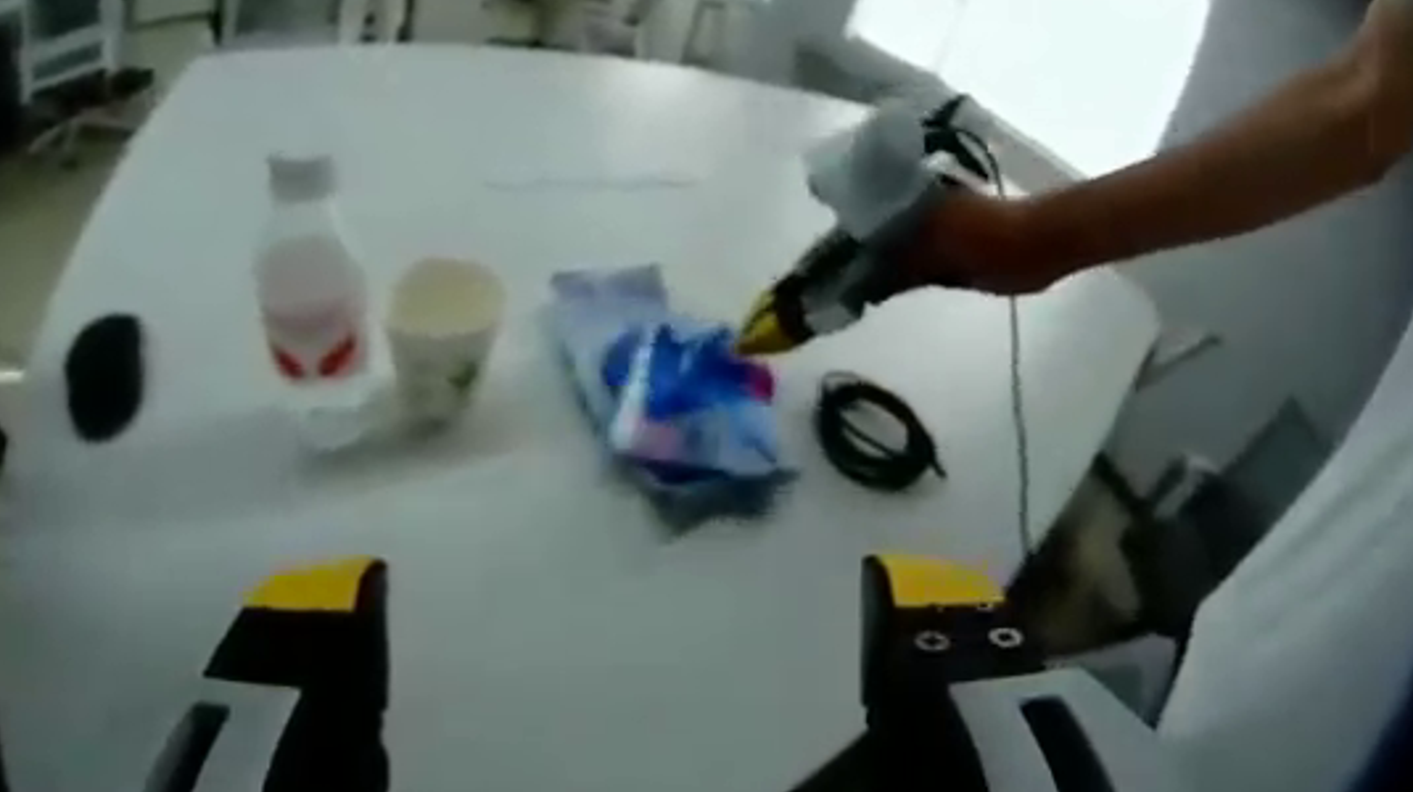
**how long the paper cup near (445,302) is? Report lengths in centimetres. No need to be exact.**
Roughly 10 cm

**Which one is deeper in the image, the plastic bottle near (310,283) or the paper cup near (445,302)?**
The paper cup

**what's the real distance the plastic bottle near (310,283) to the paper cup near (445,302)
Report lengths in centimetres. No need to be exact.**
Roughly 10 cm

